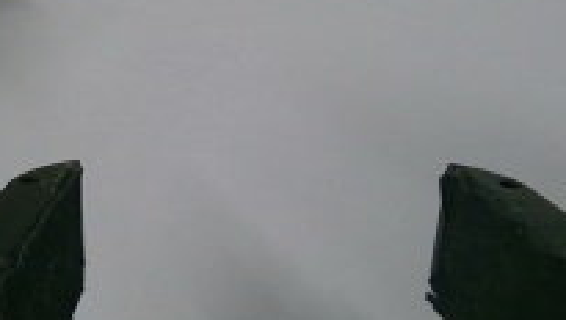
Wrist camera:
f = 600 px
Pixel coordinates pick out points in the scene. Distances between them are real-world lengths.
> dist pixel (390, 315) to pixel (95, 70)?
Around 150 mm.
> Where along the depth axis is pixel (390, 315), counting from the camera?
Around 142 mm.
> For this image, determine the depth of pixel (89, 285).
Around 169 mm.
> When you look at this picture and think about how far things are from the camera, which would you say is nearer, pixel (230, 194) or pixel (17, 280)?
Pixel (17, 280).
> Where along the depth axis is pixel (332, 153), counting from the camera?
Around 174 mm.
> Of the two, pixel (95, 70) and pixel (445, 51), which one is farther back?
Pixel (95, 70).
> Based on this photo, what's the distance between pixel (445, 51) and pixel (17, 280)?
Around 150 mm.
